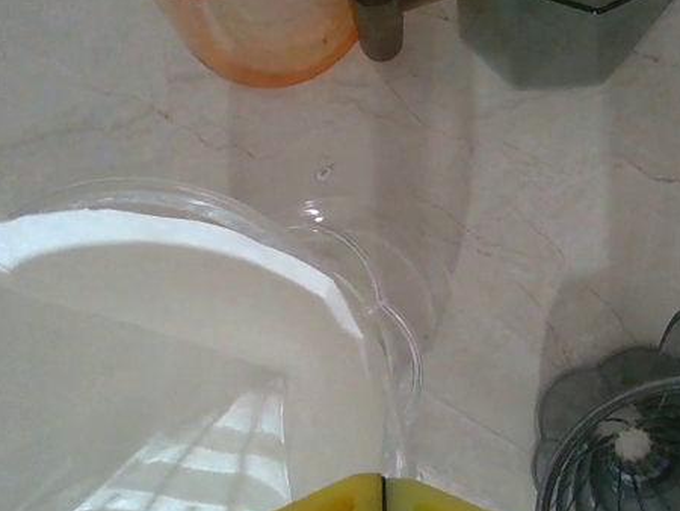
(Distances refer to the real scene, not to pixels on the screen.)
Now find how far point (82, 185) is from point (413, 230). Straight line: 179 millimeters.
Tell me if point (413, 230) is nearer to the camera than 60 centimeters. Yes
